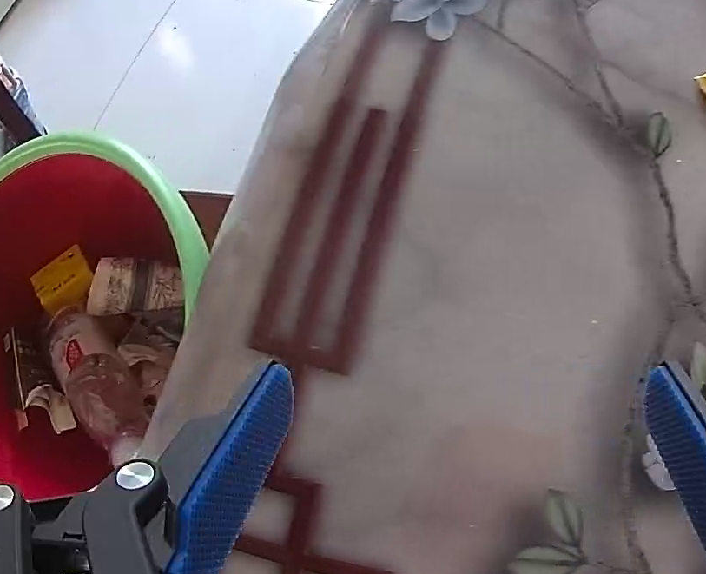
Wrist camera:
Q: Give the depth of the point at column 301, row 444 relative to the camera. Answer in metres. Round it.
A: Around 0.20 meters
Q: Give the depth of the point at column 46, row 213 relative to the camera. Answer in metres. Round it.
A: Around 0.37 meters
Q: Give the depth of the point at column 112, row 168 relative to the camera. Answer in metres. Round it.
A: Around 0.32 meters
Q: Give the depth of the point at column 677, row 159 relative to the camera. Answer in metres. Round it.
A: Around 0.24 meters
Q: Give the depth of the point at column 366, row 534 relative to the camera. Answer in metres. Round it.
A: Around 0.19 meters
